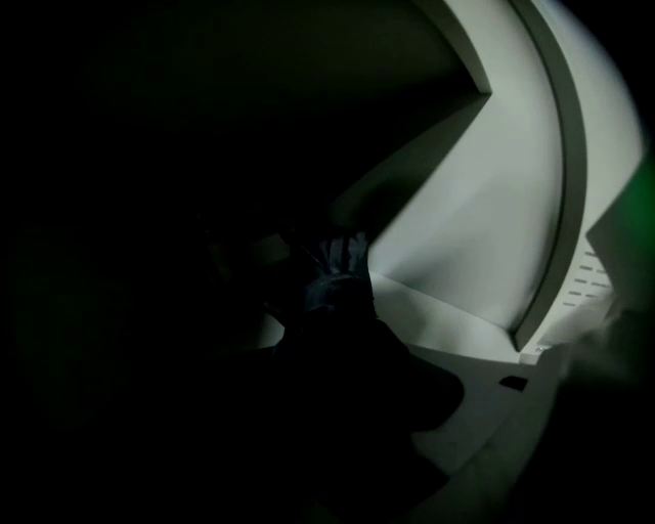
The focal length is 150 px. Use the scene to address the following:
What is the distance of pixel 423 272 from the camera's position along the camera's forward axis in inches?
6.31

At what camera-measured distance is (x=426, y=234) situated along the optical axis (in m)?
0.142

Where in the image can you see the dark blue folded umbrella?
(335, 285)

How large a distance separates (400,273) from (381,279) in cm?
3.6

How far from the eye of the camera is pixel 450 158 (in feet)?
0.298

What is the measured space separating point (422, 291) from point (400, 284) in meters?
0.032

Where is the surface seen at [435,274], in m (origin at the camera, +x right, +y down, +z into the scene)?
(0.115, 0.013, 0.147)

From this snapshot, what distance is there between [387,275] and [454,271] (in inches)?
3.80

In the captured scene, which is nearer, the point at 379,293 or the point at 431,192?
the point at 431,192

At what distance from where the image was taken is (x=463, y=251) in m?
0.114

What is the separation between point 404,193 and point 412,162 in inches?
1.31

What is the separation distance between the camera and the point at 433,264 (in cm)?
14.6

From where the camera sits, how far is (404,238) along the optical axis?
16.7 cm

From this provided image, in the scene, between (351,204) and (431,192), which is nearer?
(431,192)

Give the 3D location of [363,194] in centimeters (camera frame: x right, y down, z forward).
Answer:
(4.6, -8.9, 19.0)

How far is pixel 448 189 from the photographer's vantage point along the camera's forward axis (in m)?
0.105

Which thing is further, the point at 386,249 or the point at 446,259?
the point at 386,249

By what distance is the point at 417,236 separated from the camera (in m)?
0.152
